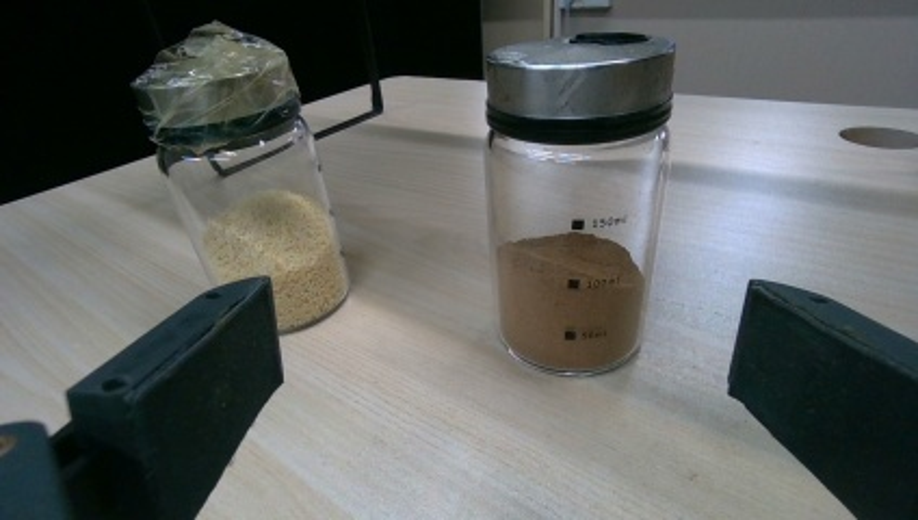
Query: If the silver lid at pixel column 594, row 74 started tipping sideways toward the salt jar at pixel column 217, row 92, which side of the silver lid, left or right as the camera sees it, would need a brace?
Result: left
Query: Which side of the photo is the salt jar on, left or right?
Result: left
